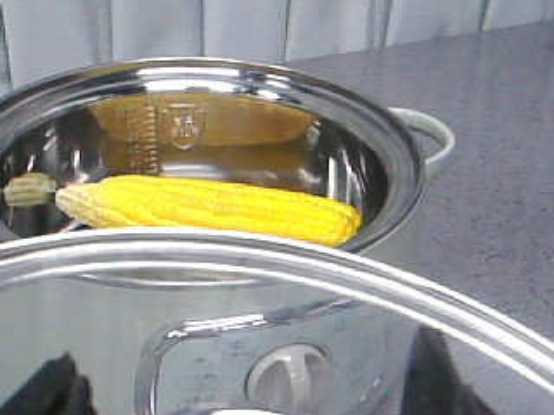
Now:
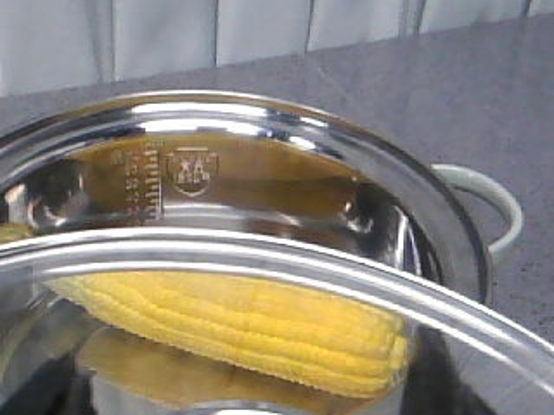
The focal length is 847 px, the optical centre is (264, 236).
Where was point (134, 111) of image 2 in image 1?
[132, 74]
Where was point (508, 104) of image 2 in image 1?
[463, 99]
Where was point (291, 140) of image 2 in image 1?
[260, 94]
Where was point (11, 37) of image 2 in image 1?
[22, 47]
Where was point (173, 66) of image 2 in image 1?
hidden
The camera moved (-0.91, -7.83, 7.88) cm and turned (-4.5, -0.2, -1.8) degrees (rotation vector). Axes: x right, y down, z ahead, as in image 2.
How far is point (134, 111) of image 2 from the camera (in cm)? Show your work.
Same point in image 1: (132, 74)
Lens distortion: small
With the camera's turn undone = (132, 74) rotated by (4.5, 0.2, 1.8) degrees = (139, 0)
Parallax in y = 0 - 111 = -111 px
Pixels from centre = 0 - 236 = -236 px
Depth = (focal length * move down - pixels from centre * move ahead) / parallax = (847 * (-7.83) - (-236) * 7.88) / (-111) = (-6632.01 - (-1859.68)) / (-111) = -4772.33 / (-111) = 43.0 cm
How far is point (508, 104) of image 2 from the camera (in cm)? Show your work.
Same point in image 1: (463, 99)
Lens distortion: small
With the camera's turn undone = (463, 99) rotated by (4.5, 0.2, 1.8) degrees = (475, 36)
Parallax in y = 36 - 104 = -68 px
Pixels from centre = 36 - 236 = -200 px
Depth = (focal length * move down - pixels from centre * move ahead) / parallax = (847 * (-7.83) - (-200) * 7.88) / (-68) = (-6632.01 - (-1576)) / (-68) = -5056.01 / (-68) = 74.4 cm
